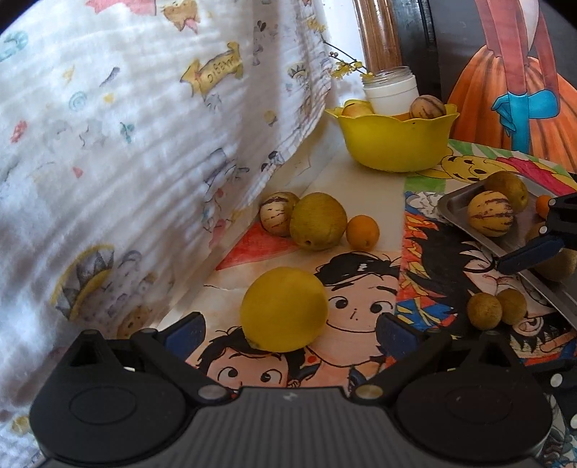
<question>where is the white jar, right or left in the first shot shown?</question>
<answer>right</answer>
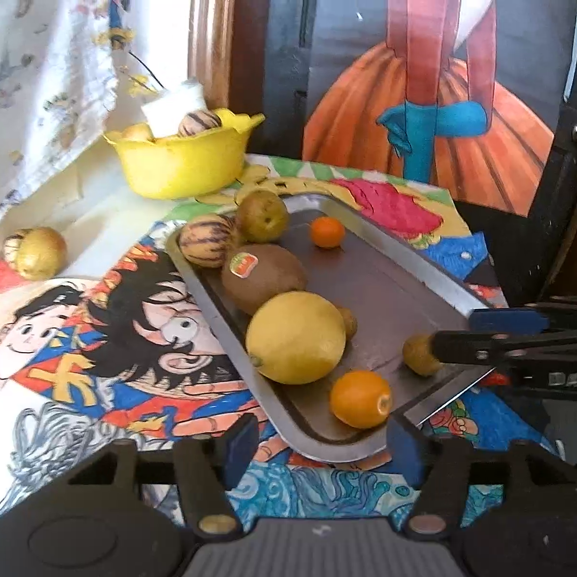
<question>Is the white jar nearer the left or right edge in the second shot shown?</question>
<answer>left</answer>
